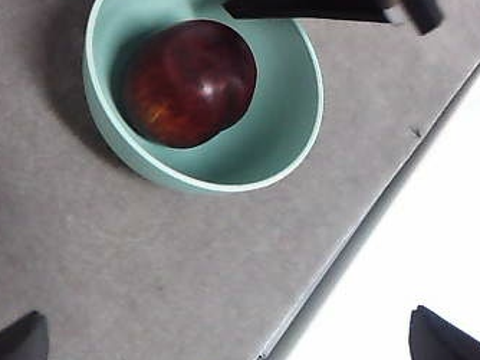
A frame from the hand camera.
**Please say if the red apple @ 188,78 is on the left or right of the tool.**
left

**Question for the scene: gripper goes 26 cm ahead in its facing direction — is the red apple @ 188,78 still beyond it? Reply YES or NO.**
NO

